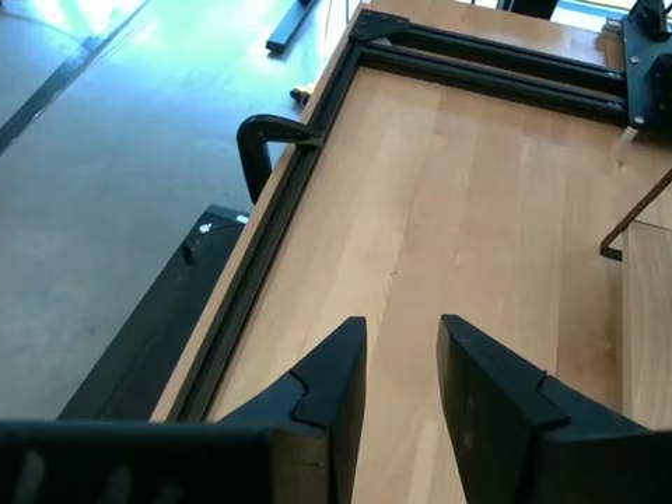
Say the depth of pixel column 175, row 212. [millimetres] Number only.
1475

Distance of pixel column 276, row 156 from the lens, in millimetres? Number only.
449

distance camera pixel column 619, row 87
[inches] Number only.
19.5

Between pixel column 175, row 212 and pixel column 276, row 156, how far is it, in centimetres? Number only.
112.1

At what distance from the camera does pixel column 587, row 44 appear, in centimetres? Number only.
54.6

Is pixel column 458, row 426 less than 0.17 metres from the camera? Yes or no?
Yes

